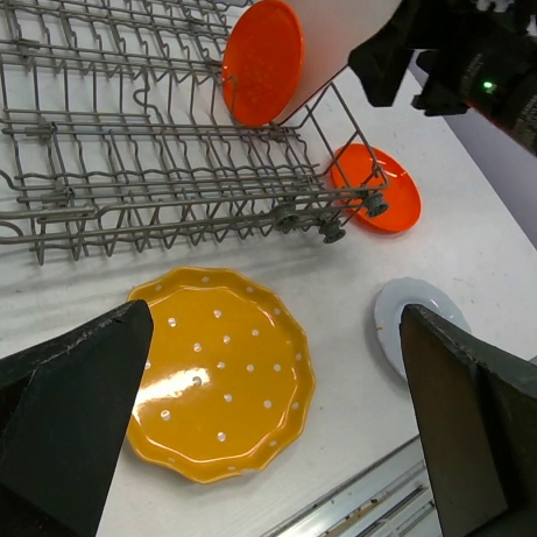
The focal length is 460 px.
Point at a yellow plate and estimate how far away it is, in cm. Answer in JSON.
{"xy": [226, 386], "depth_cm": 41.7}
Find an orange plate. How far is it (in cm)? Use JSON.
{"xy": [263, 59], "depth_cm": 55.9}
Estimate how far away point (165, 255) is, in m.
0.46
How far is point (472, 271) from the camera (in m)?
0.67
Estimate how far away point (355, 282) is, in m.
0.56
